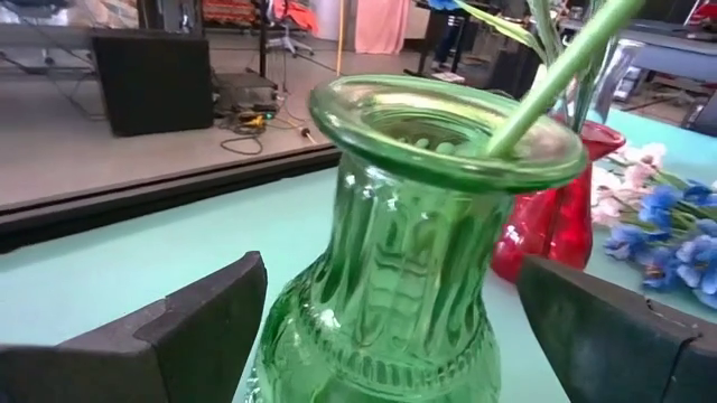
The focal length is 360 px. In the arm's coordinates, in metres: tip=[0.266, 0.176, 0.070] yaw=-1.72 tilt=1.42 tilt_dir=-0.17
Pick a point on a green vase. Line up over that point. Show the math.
Green vase: pixel (415, 258)
Where the gripper would land: (395, 268)
Offset right in the image ≈ -0.004 m
Offset up in the image ≈ -0.029 m (measured parallel to the ground, though from here the point appears above the landing spot)
Image right, in the arm's axes = (cos(yaw), sin(yaw)) = (cos(-1.72), sin(-1.72)) = (-0.149, -0.989)
Image up, in the arm's axes = (-sin(yaw), cos(yaw)) = (0.989, -0.149)
Move = offset right * image right + offset up * image up = -0.004 * (-0.149, -0.989) + (-0.029) * (0.989, -0.149) = (-0.028, 0.008) m
Target = tip + move = (0.266, 0.176) + (-0.028, 0.008) = (0.238, 0.184) m
Distance to move = sqrt((-0.028)^2 + 0.008^2) = 0.029 m
Lined up before moving (within 0.02 m)? 0.029 >= 0.02, so no
